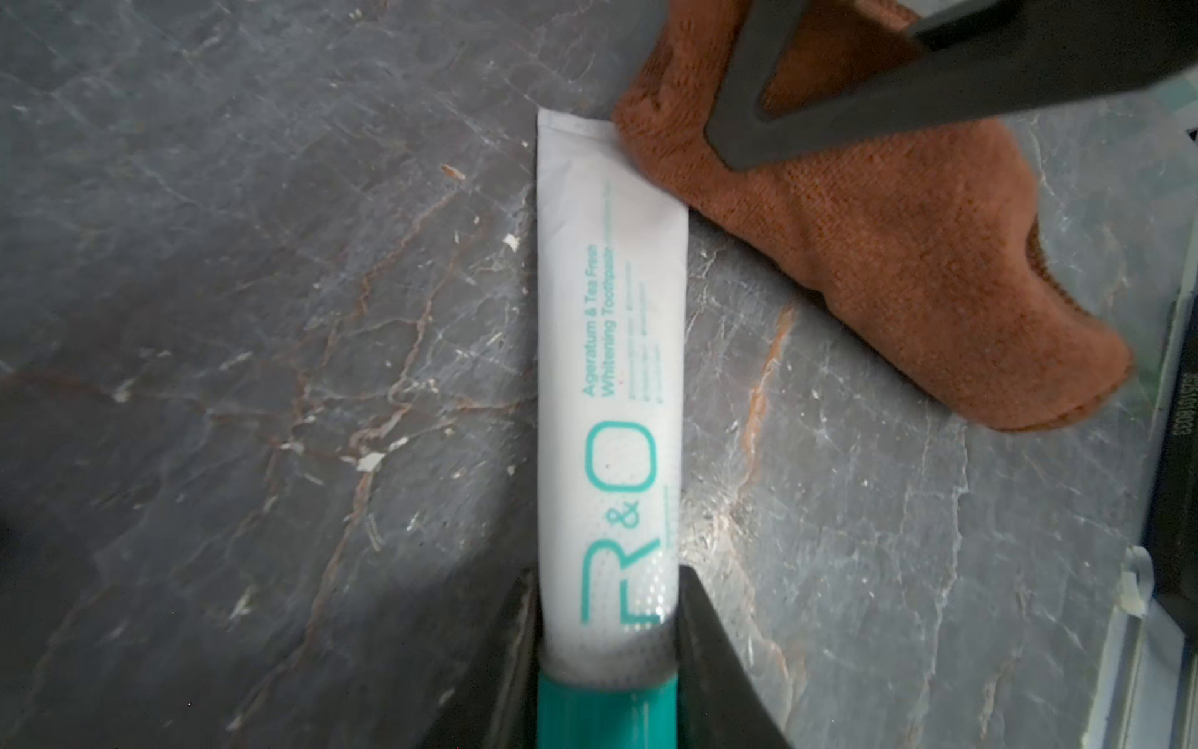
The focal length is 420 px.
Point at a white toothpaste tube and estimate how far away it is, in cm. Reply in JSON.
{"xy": [609, 222], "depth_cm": 11.3}
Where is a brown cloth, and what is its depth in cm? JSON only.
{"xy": [896, 222], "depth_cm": 11.3}
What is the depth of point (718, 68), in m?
0.102
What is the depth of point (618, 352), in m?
0.095
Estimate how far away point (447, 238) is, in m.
0.114
